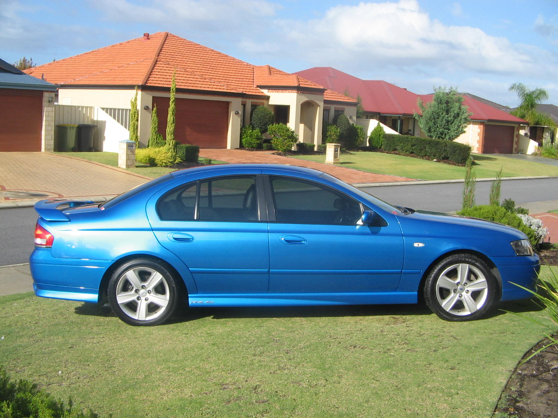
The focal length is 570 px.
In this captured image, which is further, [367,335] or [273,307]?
[273,307]

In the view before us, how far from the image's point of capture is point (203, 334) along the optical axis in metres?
5.25

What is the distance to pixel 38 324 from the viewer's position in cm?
548

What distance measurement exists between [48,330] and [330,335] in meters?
2.60

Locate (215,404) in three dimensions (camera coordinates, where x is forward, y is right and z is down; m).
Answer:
(3.85, -0.43, 1.31)

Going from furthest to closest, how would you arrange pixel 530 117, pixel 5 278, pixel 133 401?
pixel 530 117
pixel 5 278
pixel 133 401

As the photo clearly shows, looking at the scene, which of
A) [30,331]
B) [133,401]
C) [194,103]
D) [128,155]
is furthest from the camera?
[194,103]

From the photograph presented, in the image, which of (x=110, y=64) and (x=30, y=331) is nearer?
(x=30, y=331)

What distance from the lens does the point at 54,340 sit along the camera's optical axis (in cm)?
504

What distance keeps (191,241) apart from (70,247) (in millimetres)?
1128

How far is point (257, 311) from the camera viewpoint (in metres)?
6.07

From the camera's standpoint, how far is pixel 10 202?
45.9 feet

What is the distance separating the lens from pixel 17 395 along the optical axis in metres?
2.77

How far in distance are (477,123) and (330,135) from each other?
52.0 ft

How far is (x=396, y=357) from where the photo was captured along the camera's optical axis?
4719 mm

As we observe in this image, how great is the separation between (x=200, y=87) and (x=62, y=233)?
998 inches

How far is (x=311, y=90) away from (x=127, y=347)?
29110 millimetres

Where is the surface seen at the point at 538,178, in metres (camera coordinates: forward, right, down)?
(28.91, 13.05, -1.52)

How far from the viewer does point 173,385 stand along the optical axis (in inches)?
163

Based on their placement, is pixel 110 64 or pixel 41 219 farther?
pixel 110 64

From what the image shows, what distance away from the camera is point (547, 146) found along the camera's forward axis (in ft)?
156

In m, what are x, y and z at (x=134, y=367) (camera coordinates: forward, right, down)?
(4.47, -1.13, 1.24)

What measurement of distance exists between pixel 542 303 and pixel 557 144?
156 ft
